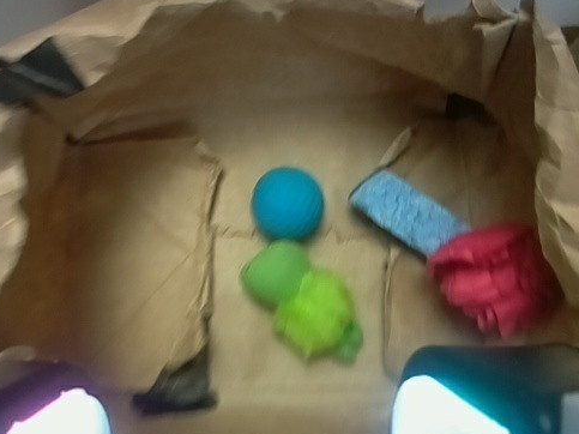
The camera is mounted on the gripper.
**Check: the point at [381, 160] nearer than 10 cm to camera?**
nope

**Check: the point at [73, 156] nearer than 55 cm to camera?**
yep

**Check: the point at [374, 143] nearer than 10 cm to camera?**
nope

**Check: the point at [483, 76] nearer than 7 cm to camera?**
nope

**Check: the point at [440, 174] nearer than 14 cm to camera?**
nope

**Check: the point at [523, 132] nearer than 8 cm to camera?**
nope

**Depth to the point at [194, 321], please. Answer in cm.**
21.8

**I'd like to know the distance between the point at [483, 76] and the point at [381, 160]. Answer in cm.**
7.1

